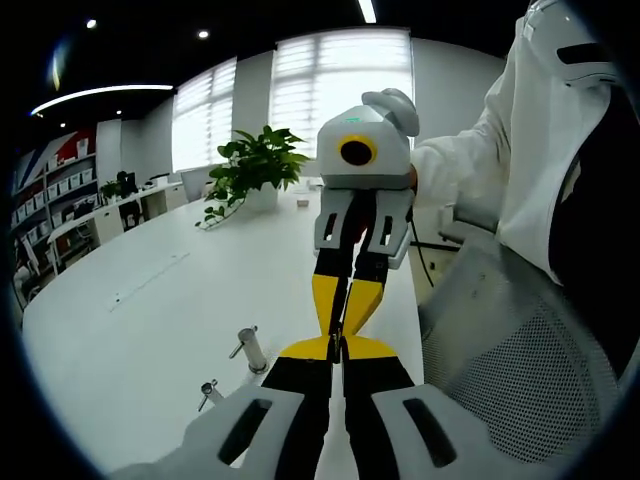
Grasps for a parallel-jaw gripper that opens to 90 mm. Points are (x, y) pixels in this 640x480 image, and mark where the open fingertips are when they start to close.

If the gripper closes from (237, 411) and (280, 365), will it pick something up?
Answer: No

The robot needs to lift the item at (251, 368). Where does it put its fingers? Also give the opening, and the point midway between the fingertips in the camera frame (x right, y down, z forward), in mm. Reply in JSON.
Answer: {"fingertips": [[228, 374], [269, 336]], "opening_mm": 73, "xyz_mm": [-96, 126, 203]}

